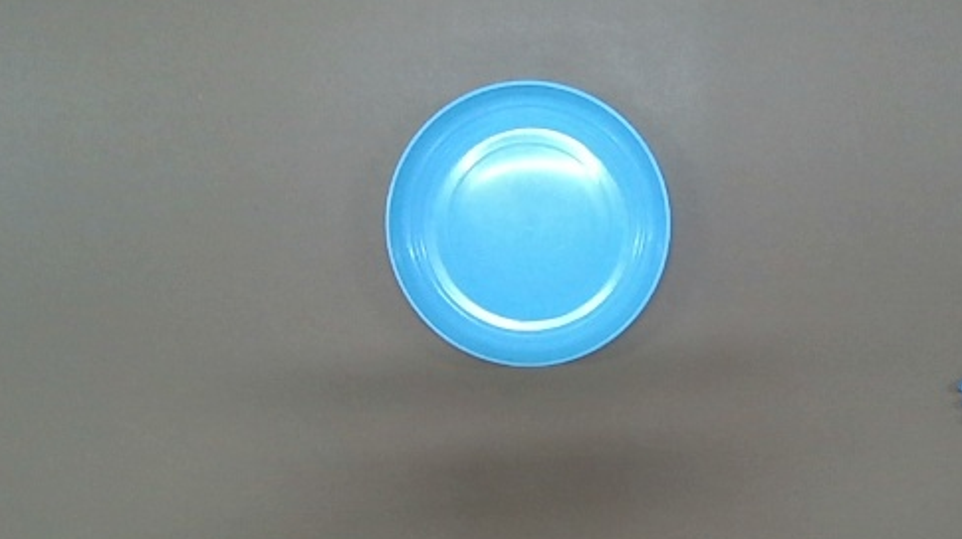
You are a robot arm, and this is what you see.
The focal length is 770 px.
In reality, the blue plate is 19.9 cm wide.
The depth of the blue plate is 55.1 cm.
